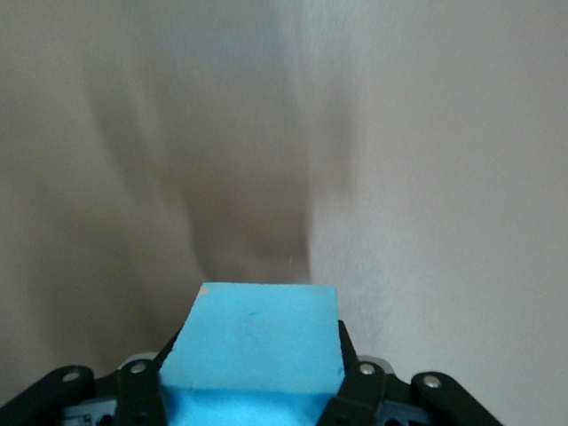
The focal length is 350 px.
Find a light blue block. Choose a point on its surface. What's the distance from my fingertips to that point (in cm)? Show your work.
Where the fingertips would meet: pixel (265, 346), depth: about 16.4 cm
Light blue block: pixel (253, 359), depth: about 12.0 cm
Ahead = object depth - fingertip depth = 12.0 - 16.4 = -4.4 cm
Right of the fingertips: about -0.1 cm
Down from the fingertips: about -1.2 cm
Distance = sqrt(ahead^2 + right^2 + down^2) = sqrt((-4.4)^2 + (-0.1)^2 + (-1.2)^2) = 4.6 cm
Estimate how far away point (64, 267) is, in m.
0.226
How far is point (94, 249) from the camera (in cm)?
22.1
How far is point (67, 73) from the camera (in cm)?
18.9
